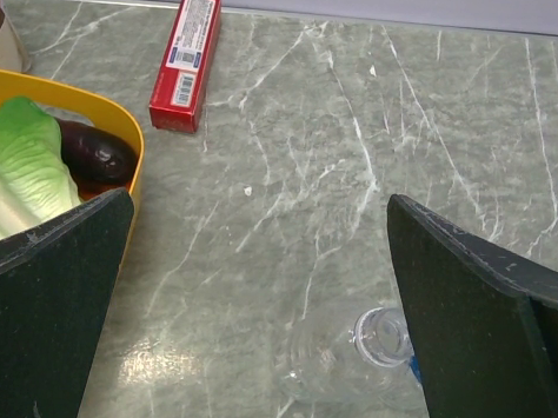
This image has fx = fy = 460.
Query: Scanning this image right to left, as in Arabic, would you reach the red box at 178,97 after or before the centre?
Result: After.
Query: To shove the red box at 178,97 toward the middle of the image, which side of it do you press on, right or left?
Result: Left.
